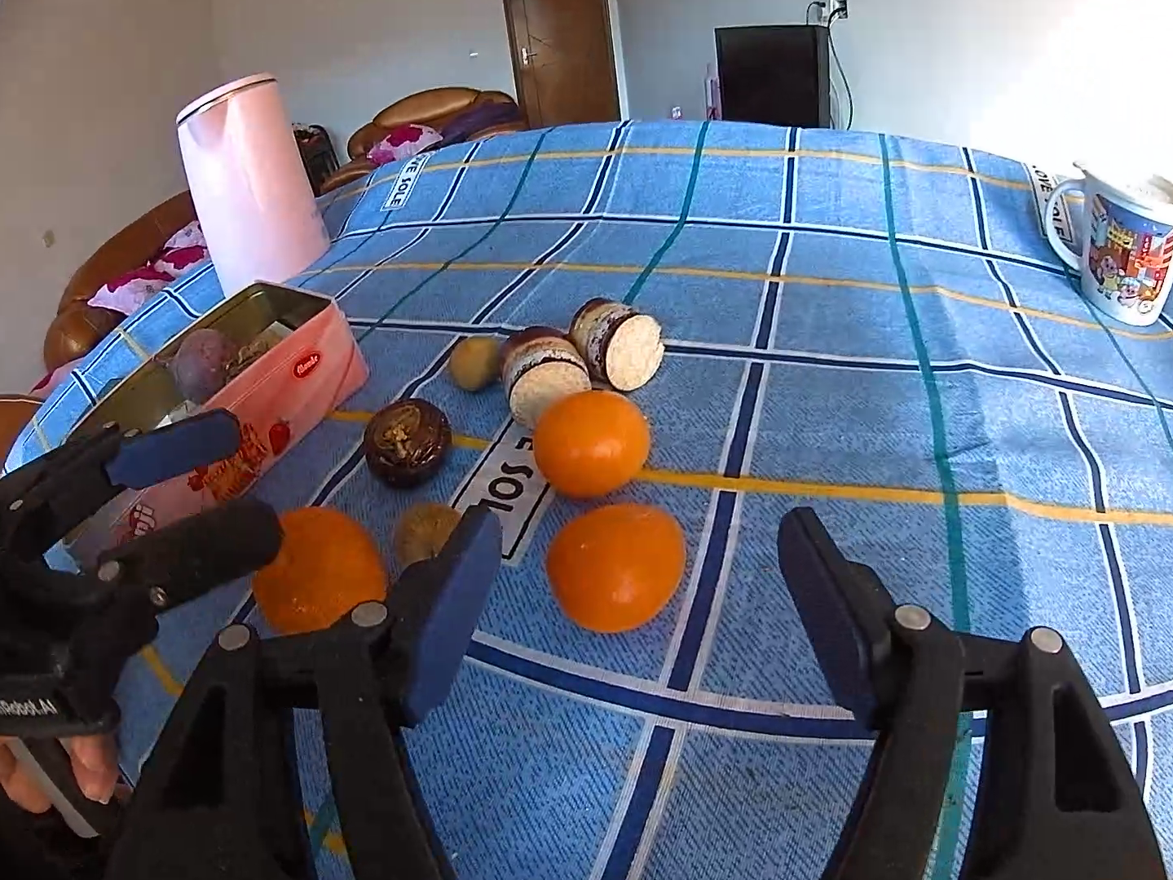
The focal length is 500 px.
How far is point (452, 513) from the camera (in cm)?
14.5
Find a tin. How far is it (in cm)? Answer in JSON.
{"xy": [288, 392], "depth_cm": 19.9}
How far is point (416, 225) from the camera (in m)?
0.426
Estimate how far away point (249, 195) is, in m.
0.344
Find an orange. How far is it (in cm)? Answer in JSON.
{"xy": [615, 564], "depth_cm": 11.8}
